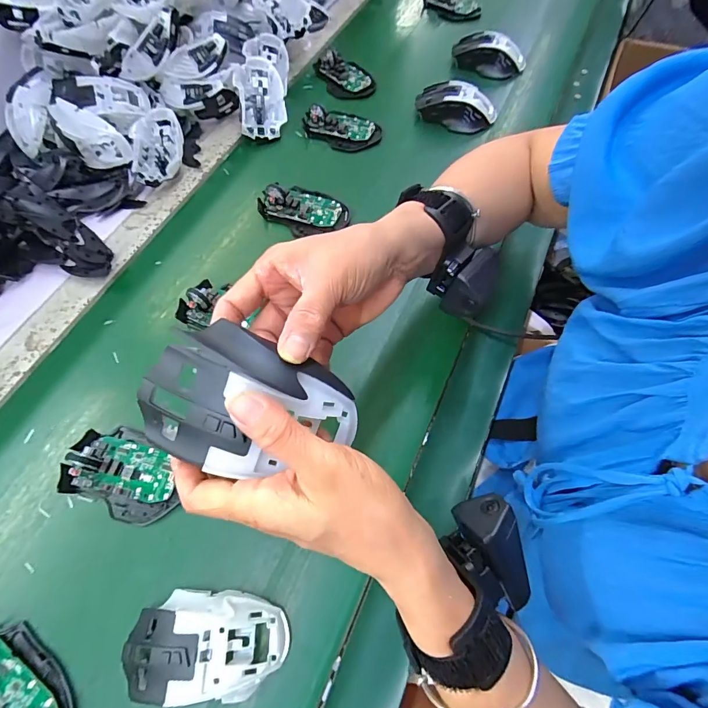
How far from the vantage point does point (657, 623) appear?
193 millimetres

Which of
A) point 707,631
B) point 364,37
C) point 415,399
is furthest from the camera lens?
point 364,37

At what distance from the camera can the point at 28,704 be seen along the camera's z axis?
27.4 centimetres

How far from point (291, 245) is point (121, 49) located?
19.54 inches

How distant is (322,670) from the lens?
289 mm

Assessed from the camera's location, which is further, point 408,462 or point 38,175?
point 38,175

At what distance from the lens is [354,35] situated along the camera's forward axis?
0.662 m

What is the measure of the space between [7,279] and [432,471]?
0.522 meters

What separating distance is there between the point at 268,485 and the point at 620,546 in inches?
7.92

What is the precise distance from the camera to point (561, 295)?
0.670 meters

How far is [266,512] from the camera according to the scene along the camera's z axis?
0.579ft

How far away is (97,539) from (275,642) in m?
0.178

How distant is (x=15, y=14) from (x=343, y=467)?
71.3cm

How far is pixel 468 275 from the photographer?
0.274 metres

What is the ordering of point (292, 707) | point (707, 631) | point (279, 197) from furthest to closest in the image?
point (279, 197)
point (292, 707)
point (707, 631)

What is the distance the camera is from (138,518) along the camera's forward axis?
0.334 metres

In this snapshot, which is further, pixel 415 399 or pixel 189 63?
pixel 189 63

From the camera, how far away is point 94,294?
17.63 inches

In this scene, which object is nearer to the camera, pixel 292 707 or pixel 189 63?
pixel 292 707

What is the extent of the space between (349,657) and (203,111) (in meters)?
0.673

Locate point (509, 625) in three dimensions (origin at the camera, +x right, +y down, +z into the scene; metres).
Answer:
(0.096, 0.167, 0.236)

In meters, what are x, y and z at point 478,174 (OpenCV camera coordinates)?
(0.105, -0.151, 0.323)

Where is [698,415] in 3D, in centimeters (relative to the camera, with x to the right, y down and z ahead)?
(17.0, 3.0, 18.9)
